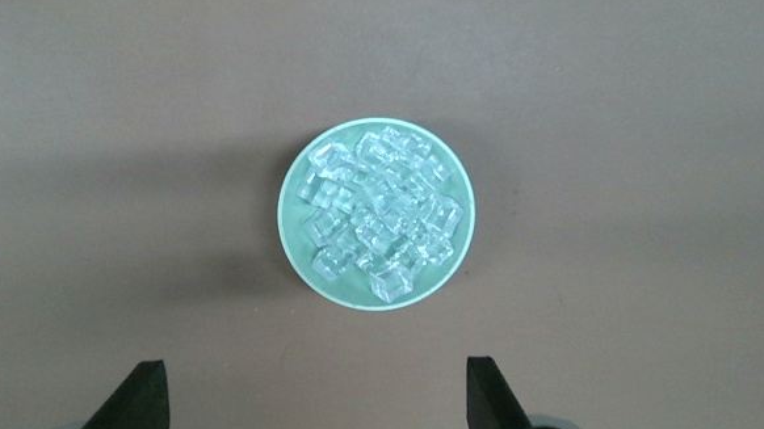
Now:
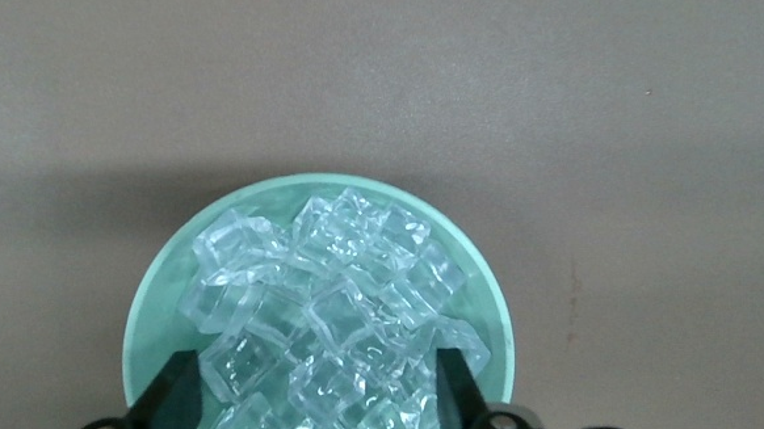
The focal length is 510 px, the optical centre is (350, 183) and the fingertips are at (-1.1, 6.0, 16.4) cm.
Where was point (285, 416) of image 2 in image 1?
[356, 250]
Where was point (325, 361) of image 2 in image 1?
[375, 221]
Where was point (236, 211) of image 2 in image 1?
[328, 139]
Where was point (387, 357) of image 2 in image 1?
[409, 218]
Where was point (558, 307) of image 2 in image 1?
[507, 195]
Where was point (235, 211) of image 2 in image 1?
[328, 139]
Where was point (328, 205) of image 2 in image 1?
[376, 135]
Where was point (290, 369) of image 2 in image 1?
[357, 226]
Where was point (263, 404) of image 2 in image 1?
[344, 244]
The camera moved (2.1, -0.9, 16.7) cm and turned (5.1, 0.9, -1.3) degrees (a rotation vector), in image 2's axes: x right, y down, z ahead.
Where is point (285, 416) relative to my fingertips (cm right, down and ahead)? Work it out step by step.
Match in image 1: (356, 250)
Lens distortion: small
With the camera's turn undone = (356, 250) rotated by (-5.1, -0.9, 1.3) degrees = (346, 297)
Disparity in y = 297 - 416 = -119 px
Pixels from centre = 297 - 183 = 114 px
Depth = (focal length · move down - pixels from centre · move ahead) / disparity = (510 · (-0.9) - 114 · 16.7) / (-119) = (-459 - 1903.8) / (-119) = -2362.8 / (-119) = 19.9 cm
Right of the camera = (x - centre x) · depth / focal length = (285 - 350) · 19.9 / 510 = -2.5 cm
Down from the camera = (y - centre y) · depth / focal length = (416 - 183) · 19.9 / 510 = 9.1 cm
From the fingertips = (right, down, depth) - fingertips = (-2.5, 9.1, 19.9) - (-1.1, 6.0, 16.4) = (-1.4, 3.1, 3.5) cm
Between the fingers? no
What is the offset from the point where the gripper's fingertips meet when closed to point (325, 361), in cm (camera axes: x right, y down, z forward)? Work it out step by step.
Match in image 1: (375, 221)
Lens distortion: small
With the camera's turn undone = (375, 221) rotated by (-5.1, -0.9, 1.3) degrees = (366, 268)
Disparity in y = 268 - 361 = -93 px
Pixels from centre = 268 - 183 = 85 px
Depth = (focal length · move down - pixels from centre · move ahead) / disparity = (510 · (-0.9) - 85 · 16.7) / (-93) = (-459 - 1419.5) / (-93) = -1878.5 / (-93) = 20.2 cm
Right of the camera = (x - centre x) · depth / focal length = (325 - 350) · 20.2 / 510 = -1.0 cm
Down from the camera = (y - centre y) · depth / focal length = (361 - 183) · 20.2 / 510 = 7.1 cm
From the fingertips = (right, down, depth) - fingertips = (-1.0, 7.1, 20.2) - (-1.1, 6.0, 16.4) = (0.1, 1.1, 3.8) cm
Between the fingers? no
